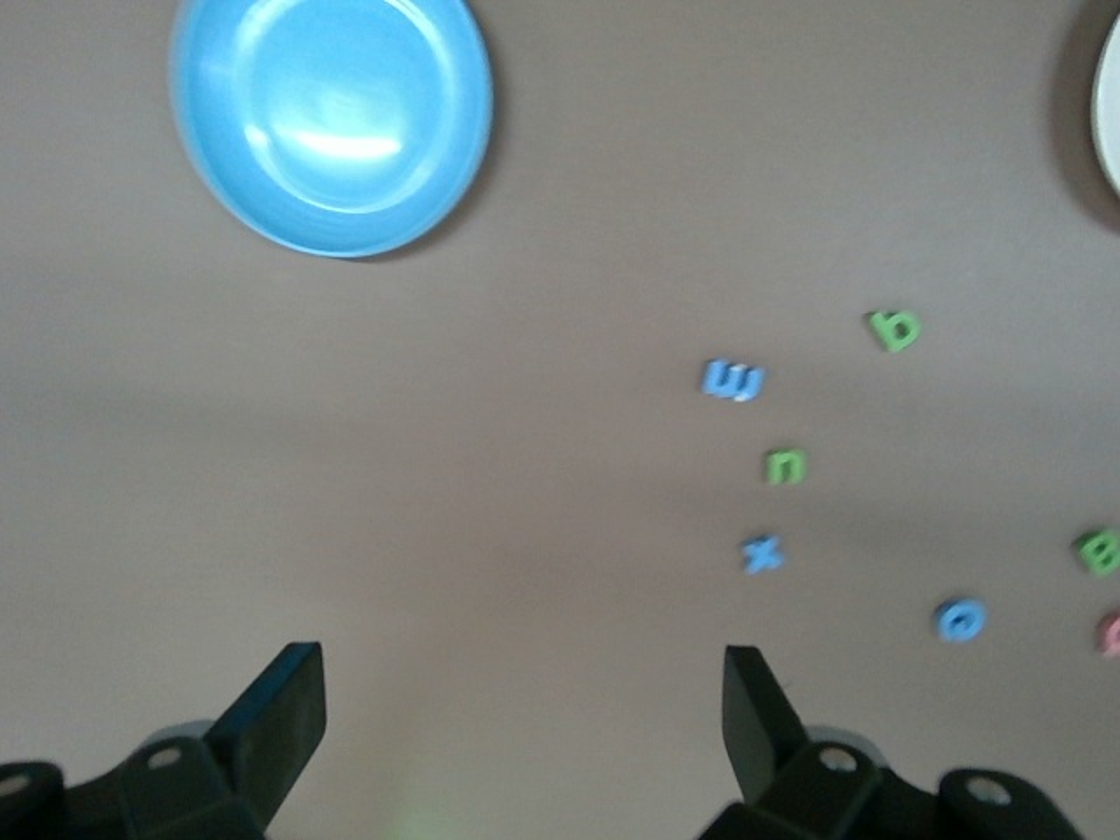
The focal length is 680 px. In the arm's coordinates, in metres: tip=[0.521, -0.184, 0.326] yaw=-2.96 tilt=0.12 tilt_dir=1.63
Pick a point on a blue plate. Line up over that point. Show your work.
Blue plate: pixel (329, 109)
Going straight down, the gripper lands at: (557, 419)
Offset right in the picture ≈ -0.144 m
Offset up in the picture ≈ 0.212 m
Picture right, in the arm's axes = (cos(yaw), sin(yaw)) = (cos(-2.96), sin(-2.96)) = (-0.984, -0.181)
Picture up, in the arm's axes = (-sin(yaw), cos(yaw)) = (0.181, -0.984)
Move = offset right * picture right + offset up * picture up = -0.144 * (-0.984, -0.181) + 0.212 * (0.181, -0.984) = (0.180, -0.183) m
New position = tip + move = (0.521, -0.184) + (0.180, -0.183) = (0.701, -0.367) m
Length of the move = sqrt(0.180^2 + (-0.183)^2) = 0.257 m
Lined up before moving (within 0.02 m)? 0.257 >= 0.02, so no
